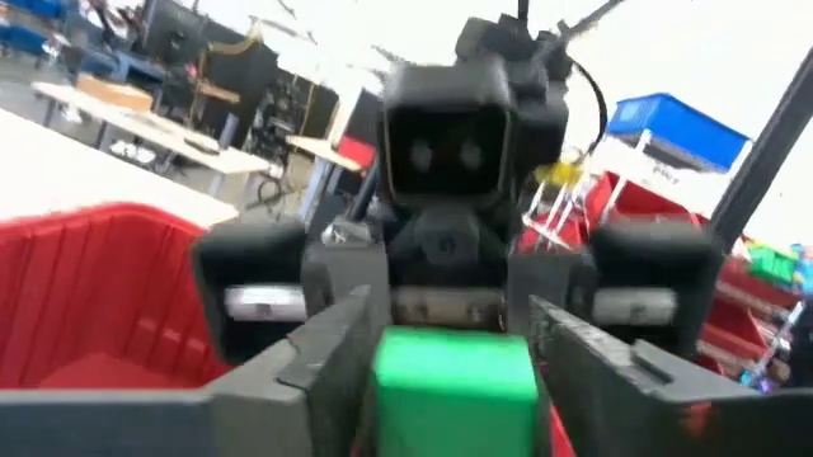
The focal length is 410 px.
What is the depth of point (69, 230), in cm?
37.8
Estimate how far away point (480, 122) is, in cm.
13.7
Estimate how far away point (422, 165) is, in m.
0.147
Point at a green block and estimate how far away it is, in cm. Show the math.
Position in the image: (455, 380)
Edge pixels: (376, 392), (536, 392)
Size in pixels = 536 - 376 = 160 px
Physical size: about 3.0 cm
Depth = focal length * physical size / size in pixels = 410 * 3.0 / 160 = 7.7 cm
